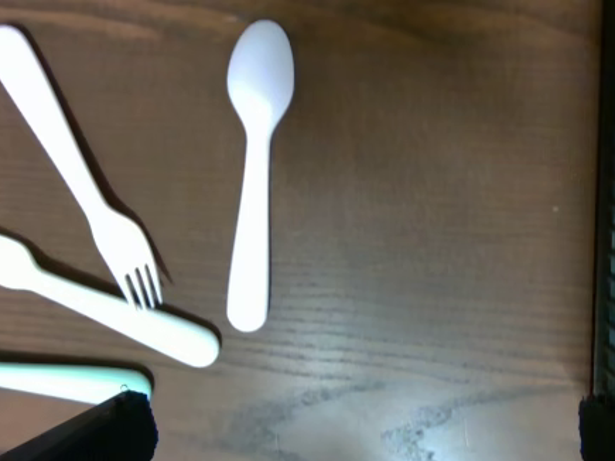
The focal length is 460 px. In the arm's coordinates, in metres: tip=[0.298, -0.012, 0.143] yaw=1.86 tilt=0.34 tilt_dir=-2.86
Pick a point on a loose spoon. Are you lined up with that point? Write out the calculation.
Loose spoon: at (249, 184)
Spot straight below the gripper: (357, 285)
Offset right in the image ≈ -0.058 m
Offset up in the image ≈ 0.053 m
Image right, in the arm's axes = (cos(yaw), sin(yaw)) = (cos(1.86), sin(1.86)) = (-0.285, 0.958)
Image up, in the arm's axes = (-sin(yaw), cos(yaw)) = (-0.958, -0.285)
Move = offset right * image right + offset up * image up = -0.058 * (-0.285, 0.958) + 0.053 * (-0.958, -0.285) = (-0.034, -0.071) m
Goal = tip + move = (0.298, -0.012) + (-0.034, -0.071) = (0.264, -0.083) m
Distance to move = sqrt((-0.034)^2 + (-0.071)^2) = 0.079 m
Lined up (within 0.02 m)? 0.079 >= 0.02, so no
